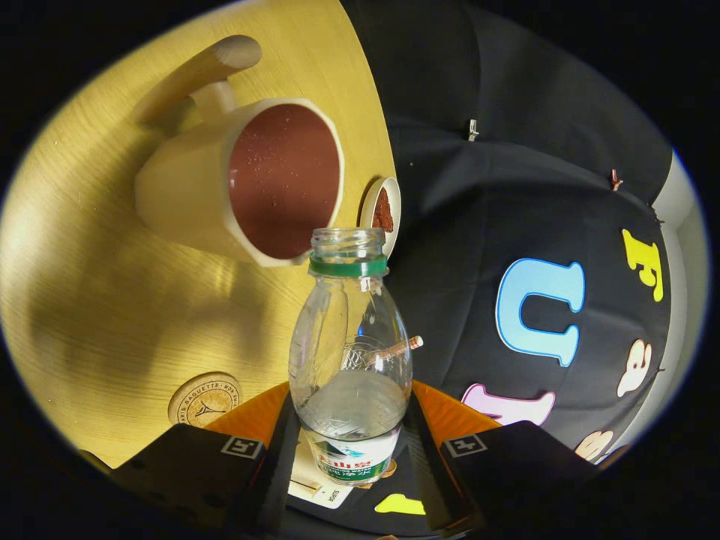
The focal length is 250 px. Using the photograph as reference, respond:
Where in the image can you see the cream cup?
(242, 184)

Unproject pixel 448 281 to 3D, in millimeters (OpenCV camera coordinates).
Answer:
(230, 33, 607)

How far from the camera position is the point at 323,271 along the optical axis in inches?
3.73

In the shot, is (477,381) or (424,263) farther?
(424,263)

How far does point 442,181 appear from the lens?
30.27 inches

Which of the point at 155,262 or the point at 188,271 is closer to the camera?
the point at 155,262

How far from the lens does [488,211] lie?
676mm

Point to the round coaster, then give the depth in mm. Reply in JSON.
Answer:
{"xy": [205, 400], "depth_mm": 188}

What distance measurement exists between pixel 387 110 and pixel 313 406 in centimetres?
103.4

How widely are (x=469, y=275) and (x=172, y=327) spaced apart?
62.8 cm

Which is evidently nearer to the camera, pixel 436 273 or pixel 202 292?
pixel 202 292

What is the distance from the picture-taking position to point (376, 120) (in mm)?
467

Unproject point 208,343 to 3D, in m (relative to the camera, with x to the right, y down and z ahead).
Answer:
(-0.156, 0.084, 0.207)

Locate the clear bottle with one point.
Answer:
(351, 352)

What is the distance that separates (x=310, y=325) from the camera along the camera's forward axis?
97mm

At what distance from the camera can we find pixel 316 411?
0.091m

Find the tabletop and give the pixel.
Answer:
(92,300)

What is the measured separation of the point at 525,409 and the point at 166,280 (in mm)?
735

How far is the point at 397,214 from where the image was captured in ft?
2.052

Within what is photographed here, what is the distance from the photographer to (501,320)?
1.722 ft

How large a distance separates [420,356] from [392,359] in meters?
0.498
